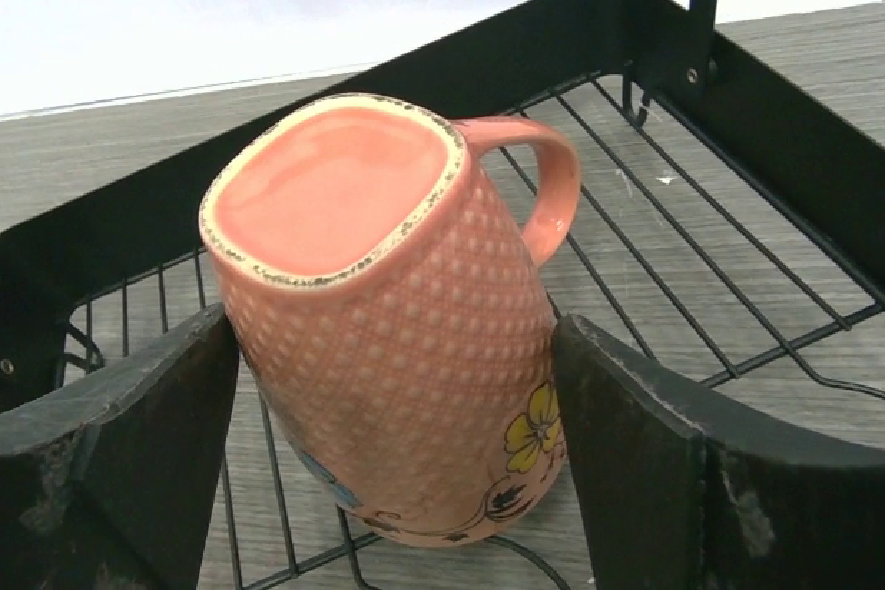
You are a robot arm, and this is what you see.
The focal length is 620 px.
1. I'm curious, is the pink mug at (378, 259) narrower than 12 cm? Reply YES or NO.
YES
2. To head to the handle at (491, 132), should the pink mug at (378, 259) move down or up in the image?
up
